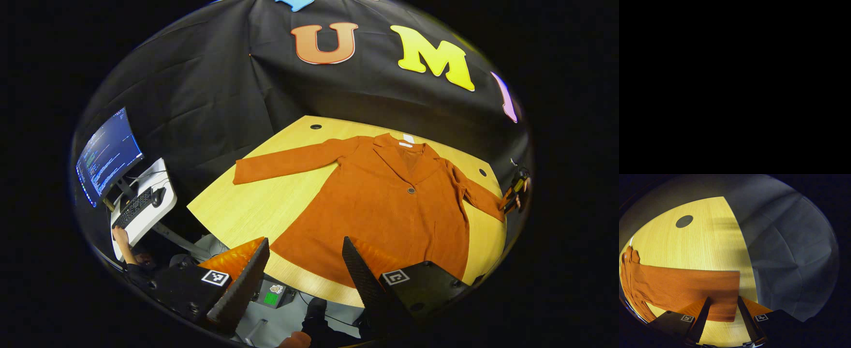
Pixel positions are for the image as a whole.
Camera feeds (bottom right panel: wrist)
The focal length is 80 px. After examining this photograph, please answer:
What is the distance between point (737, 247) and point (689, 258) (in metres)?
0.099

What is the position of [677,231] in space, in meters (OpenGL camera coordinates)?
(-0.141, 0.086, -0.143)

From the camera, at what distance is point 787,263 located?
13.91 inches

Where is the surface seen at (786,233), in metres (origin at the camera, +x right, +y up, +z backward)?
(0.276, 0.161, -0.323)

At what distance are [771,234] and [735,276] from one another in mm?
406

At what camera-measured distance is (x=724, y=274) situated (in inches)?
5.26

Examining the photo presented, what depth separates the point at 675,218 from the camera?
0.155m

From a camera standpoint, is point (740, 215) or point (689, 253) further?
point (740, 215)

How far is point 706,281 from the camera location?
126mm

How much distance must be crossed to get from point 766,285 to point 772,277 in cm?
10.6

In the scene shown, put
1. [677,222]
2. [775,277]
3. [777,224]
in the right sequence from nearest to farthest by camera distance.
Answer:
[677,222]
[777,224]
[775,277]

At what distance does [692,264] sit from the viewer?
13.1cm

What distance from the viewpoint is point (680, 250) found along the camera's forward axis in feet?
0.439

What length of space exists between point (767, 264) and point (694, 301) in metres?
0.489

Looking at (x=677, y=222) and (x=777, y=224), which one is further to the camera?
(x=777, y=224)

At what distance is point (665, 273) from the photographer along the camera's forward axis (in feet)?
0.372

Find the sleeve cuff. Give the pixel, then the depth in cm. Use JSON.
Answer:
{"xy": [723, 300], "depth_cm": 12.2}

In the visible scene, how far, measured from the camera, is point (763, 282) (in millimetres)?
572
